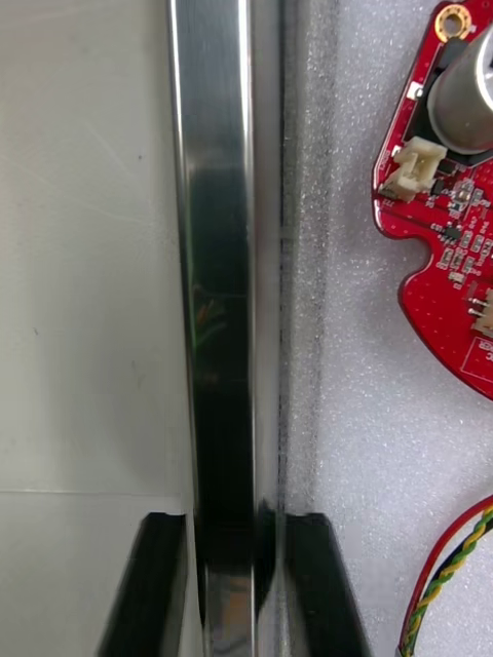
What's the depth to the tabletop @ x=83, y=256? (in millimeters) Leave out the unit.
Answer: 94
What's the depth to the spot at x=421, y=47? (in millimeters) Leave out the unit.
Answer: 68
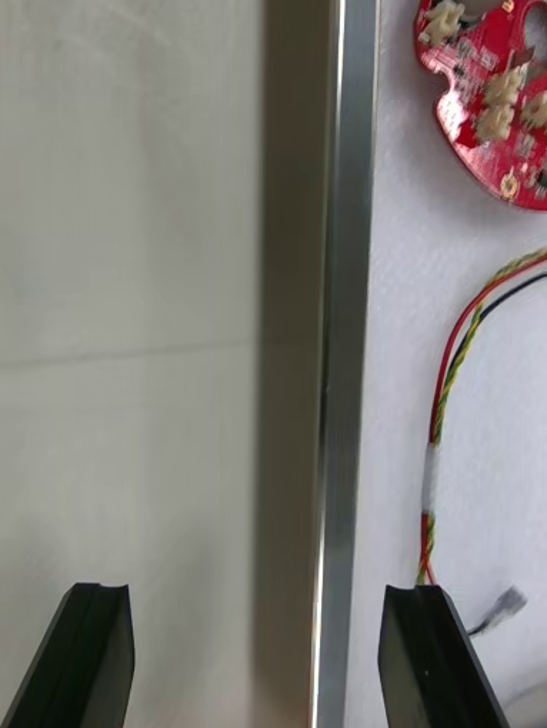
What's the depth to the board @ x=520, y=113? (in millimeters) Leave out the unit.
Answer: 184
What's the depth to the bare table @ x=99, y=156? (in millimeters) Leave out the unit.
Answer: 139
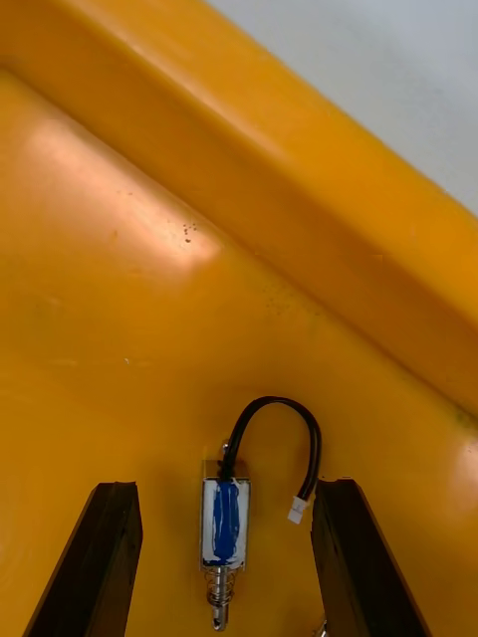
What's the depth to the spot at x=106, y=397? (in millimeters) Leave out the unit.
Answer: 131
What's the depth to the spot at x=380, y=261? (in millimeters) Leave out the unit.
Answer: 75
